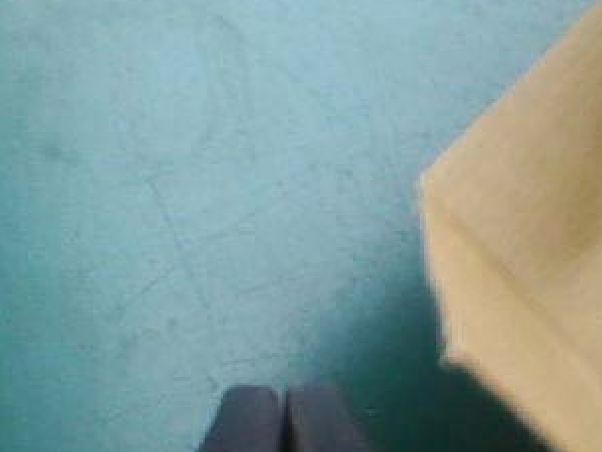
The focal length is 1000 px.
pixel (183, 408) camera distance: 13.8 inches
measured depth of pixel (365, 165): 15.0 inches
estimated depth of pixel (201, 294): 14.3 inches
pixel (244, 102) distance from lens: 15.0 inches
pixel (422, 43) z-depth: 15.5 inches
